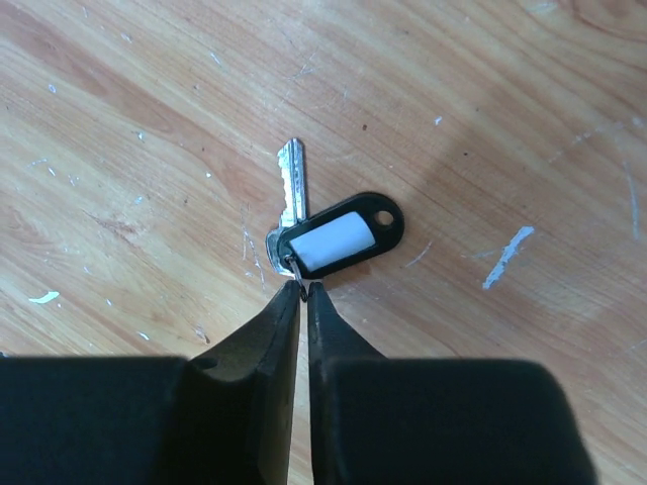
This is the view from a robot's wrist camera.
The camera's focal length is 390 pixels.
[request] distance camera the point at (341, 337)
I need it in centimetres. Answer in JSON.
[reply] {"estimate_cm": 9.0}
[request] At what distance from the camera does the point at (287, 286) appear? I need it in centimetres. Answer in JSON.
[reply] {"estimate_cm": 13.8}
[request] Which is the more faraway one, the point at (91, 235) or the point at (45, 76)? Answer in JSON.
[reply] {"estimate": "point at (91, 235)"}
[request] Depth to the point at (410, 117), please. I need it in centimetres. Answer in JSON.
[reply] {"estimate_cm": 10.9}
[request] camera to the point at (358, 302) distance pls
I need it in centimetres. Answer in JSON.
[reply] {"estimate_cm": 15.0}
